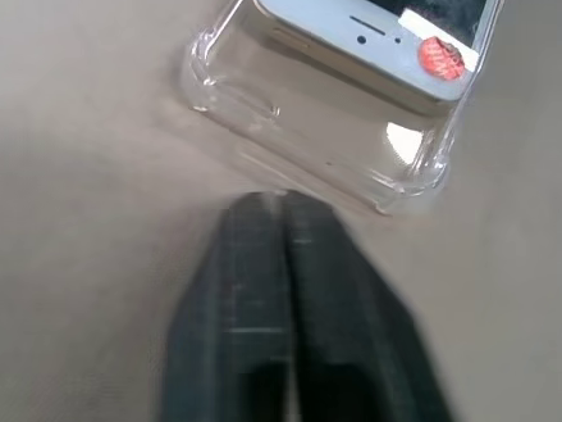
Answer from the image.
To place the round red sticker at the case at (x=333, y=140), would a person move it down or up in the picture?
down
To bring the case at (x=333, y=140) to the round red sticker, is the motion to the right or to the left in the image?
right
